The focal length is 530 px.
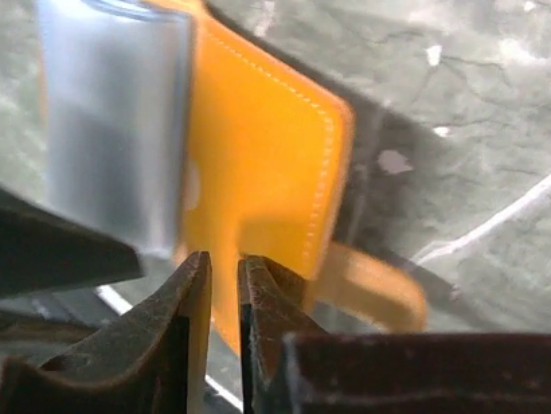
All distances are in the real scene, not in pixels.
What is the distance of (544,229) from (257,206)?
0.071 meters

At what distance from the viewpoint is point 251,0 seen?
0.144m

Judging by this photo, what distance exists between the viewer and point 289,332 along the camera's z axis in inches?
3.46

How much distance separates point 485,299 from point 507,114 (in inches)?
1.88

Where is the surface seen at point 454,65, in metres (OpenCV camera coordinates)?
(0.040, -0.031, 0.118)

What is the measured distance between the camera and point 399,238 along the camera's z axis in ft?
0.475

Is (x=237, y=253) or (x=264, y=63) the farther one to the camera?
(x=237, y=253)

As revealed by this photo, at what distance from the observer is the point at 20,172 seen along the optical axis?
0.914 ft

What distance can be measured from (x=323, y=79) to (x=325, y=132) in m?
0.025

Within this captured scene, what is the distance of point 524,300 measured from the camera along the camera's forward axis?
0.426 feet

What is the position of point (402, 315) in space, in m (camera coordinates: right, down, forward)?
(0.034, 0.029, 0.144)

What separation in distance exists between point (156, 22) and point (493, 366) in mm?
142

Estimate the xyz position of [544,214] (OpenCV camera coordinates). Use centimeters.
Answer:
(5.9, 0.2, 11.9)

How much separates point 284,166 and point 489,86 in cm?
5.1

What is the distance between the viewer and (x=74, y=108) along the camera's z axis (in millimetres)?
192

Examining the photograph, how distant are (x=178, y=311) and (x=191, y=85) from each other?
85mm

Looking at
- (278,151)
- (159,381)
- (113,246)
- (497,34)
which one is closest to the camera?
(159,381)

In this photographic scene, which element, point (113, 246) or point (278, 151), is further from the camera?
point (113, 246)

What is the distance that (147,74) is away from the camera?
16.3 centimetres

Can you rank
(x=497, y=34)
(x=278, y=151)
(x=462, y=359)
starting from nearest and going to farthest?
(x=462, y=359)
(x=497, y=34)
(x=278, y=151)

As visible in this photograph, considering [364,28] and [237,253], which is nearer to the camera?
[364,28]

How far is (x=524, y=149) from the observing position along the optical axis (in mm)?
116

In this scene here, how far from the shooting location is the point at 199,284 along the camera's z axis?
0.129 m
